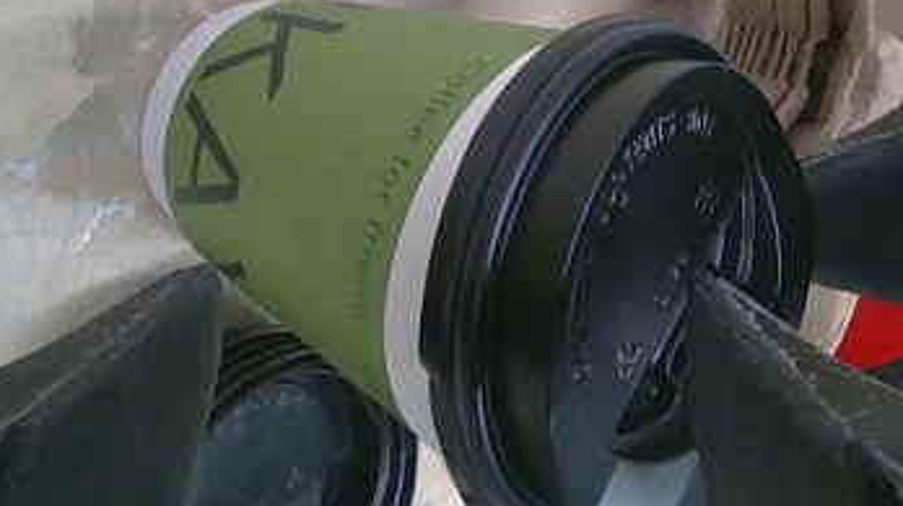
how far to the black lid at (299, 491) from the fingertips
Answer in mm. 127mm.
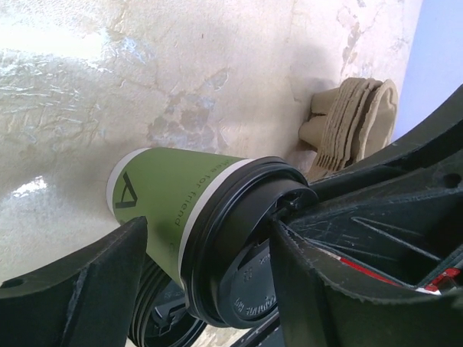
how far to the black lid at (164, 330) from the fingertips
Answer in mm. 139mm.
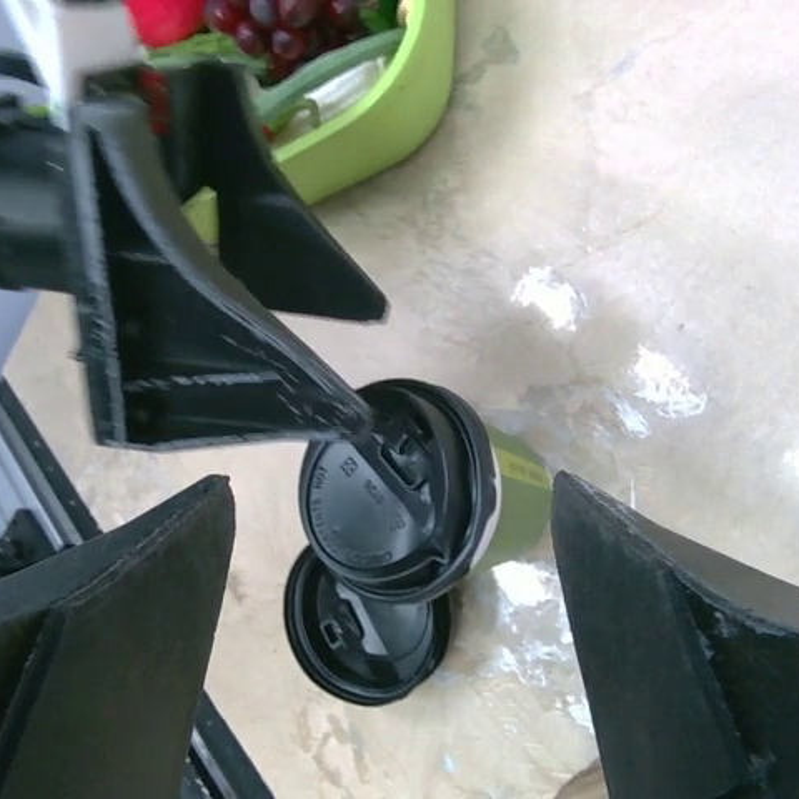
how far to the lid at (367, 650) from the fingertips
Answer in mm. 228mm.
